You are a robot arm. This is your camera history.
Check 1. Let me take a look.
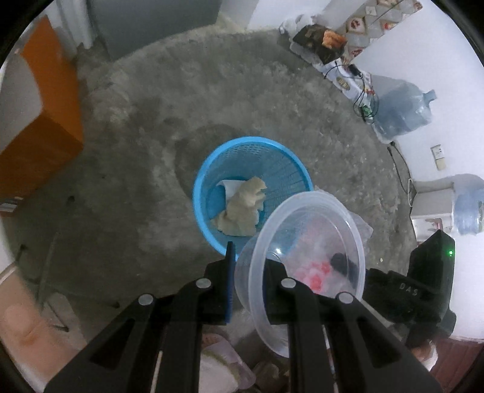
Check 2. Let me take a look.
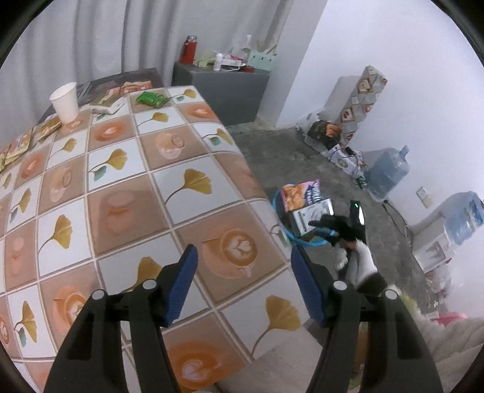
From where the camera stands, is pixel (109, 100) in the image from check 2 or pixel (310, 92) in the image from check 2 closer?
Pixel (109, 100) in the image from check 2 is closer to the camera.
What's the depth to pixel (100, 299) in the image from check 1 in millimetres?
Maybe 408 mm.
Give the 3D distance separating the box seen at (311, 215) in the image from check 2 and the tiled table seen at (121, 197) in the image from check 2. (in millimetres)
That's roughly 543 mm.
